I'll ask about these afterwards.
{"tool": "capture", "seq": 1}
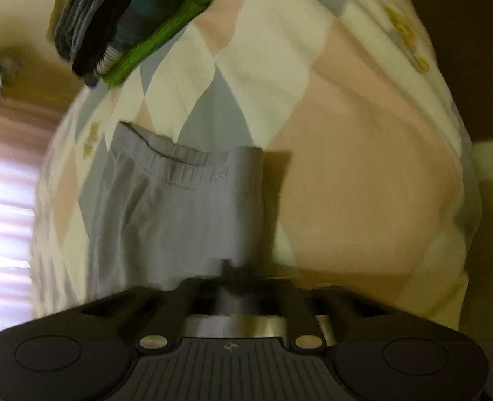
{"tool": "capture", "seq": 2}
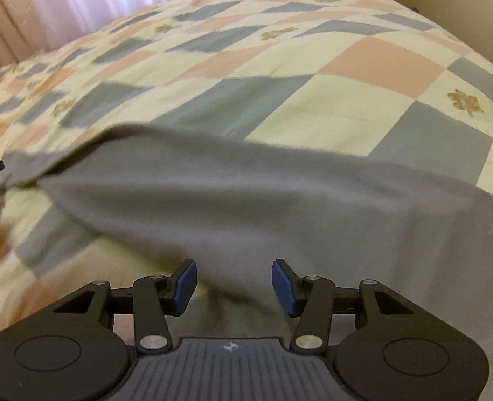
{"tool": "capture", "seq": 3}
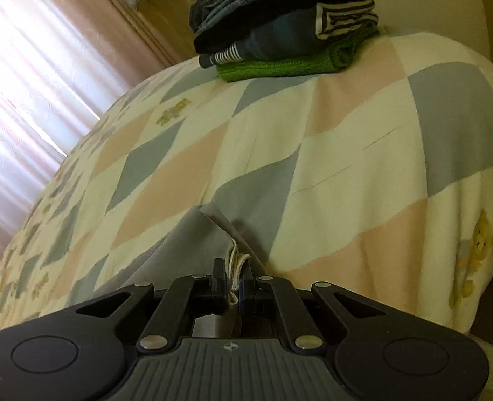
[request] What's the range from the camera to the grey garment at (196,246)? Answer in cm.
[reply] 16.1
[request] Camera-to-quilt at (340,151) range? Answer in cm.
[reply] 21.2
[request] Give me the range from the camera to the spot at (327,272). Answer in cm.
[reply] 15.6
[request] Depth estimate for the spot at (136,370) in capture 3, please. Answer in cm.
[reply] 4.3
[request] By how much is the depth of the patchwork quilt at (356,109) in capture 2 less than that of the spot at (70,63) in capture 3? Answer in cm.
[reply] 105.2
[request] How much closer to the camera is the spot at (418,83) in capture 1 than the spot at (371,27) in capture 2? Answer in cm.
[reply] 22.6
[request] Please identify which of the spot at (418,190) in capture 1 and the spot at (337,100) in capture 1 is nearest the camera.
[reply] spot at (418,190) in capture 1
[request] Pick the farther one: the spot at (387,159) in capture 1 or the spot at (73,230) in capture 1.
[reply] spot at (73,230) in capture 1
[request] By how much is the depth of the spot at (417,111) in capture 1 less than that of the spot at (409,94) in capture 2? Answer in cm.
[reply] 14.2
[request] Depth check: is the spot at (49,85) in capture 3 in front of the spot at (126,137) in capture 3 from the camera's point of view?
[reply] No.
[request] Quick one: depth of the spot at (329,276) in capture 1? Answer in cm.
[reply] 13.9
